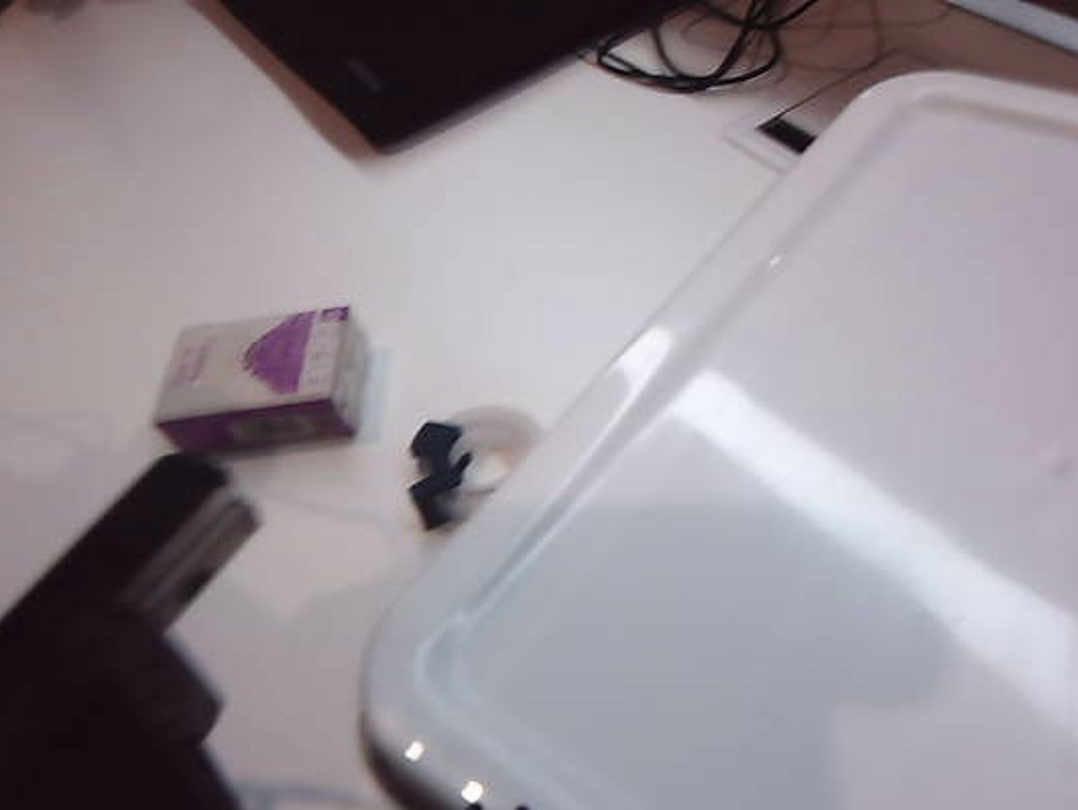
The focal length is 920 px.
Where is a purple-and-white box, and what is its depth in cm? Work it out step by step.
Location: (271, 381)
Edges: (162, 394), (366, 368)
Apparent span = sqrt((366 - 162)^2 + (394 - 368)^2) = 206 px
Physical span: about 8.0 cm
Depth = focal length * physical span / apparent span = 920 * 8.0 / 206 = 35.7 cm
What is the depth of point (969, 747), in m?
0.123
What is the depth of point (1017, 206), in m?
0.183
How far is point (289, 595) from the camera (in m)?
0.336
